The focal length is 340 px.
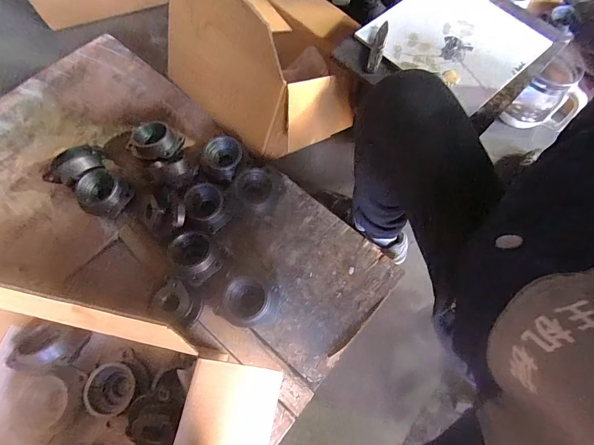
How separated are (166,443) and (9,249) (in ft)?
1.844

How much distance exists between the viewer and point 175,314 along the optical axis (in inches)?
25.73

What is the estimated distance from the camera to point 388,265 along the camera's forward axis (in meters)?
0.730

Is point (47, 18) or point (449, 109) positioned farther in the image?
point (47, 18)

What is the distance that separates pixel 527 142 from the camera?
0.984 m

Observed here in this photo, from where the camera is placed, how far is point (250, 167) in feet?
2.575

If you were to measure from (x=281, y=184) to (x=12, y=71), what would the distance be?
103.9 centimetres

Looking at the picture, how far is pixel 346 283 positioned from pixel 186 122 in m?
0.580

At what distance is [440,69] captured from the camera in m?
0.717

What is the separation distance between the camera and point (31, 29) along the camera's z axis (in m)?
1.397

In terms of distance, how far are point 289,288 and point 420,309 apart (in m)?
0.328

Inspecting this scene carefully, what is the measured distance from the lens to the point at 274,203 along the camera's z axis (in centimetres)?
78.8

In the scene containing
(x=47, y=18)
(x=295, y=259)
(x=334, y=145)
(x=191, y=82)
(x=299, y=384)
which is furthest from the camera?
(x=47, y=18)

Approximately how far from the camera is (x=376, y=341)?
0.789m

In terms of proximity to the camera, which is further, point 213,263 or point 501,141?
point 501,141

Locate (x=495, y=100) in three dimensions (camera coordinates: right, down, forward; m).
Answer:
(0.410, -0.253, 0.684)

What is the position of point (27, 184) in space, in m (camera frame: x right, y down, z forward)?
(-0.629, -0.089, 0.834)

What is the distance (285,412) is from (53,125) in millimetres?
886

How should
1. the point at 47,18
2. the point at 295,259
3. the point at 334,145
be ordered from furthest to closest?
1. the point at 47,18
2. the point at 334,145
3. the point at 295,259

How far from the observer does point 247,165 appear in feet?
2.582

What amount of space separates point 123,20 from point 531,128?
1437 millimetres

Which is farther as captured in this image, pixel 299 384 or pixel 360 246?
pixel 360 246

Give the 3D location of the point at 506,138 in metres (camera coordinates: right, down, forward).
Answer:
(0.633, -0.253, 0.998)
